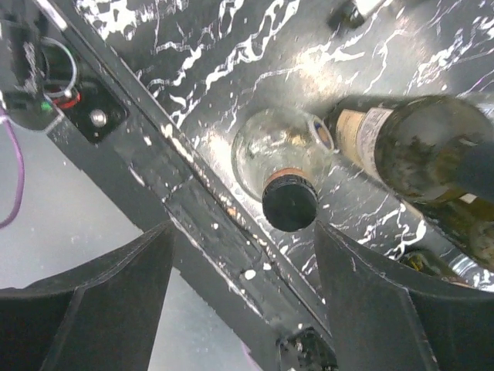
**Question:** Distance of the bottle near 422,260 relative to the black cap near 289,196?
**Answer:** 33.9 cm

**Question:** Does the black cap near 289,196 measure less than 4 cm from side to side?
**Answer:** Yes

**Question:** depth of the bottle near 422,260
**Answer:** 39.6 cm

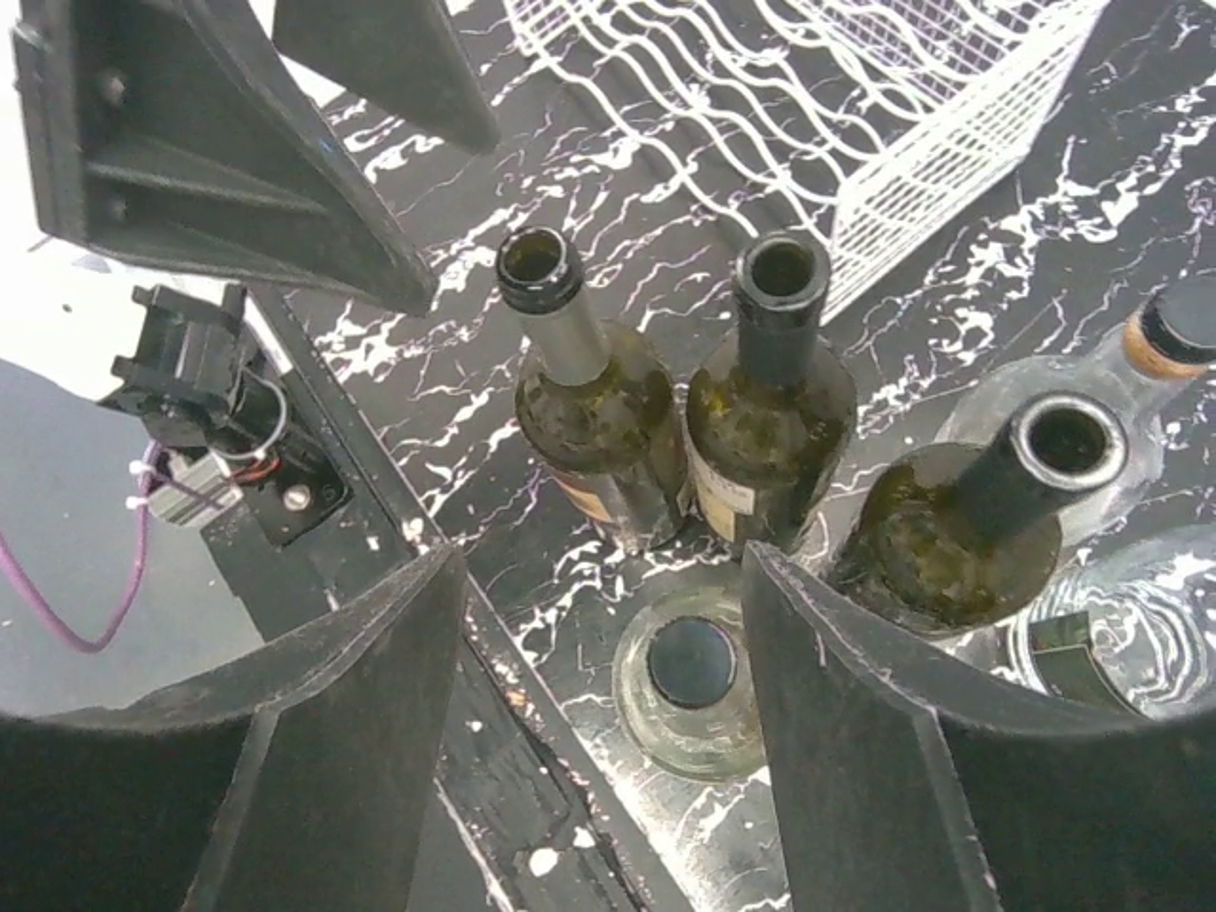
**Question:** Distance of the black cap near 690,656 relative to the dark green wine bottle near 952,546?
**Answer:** 10.9 cm

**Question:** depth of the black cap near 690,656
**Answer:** 22.8 cm

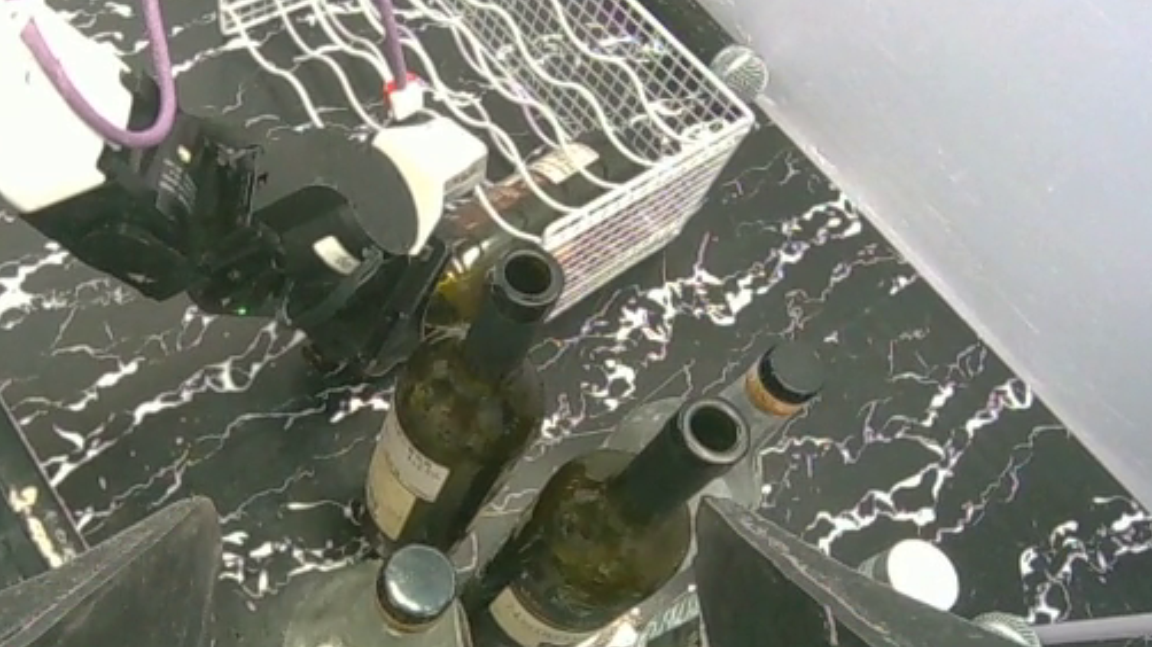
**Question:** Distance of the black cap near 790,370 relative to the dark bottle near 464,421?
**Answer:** 14.7 cm

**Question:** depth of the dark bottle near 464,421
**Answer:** 41.2 cm

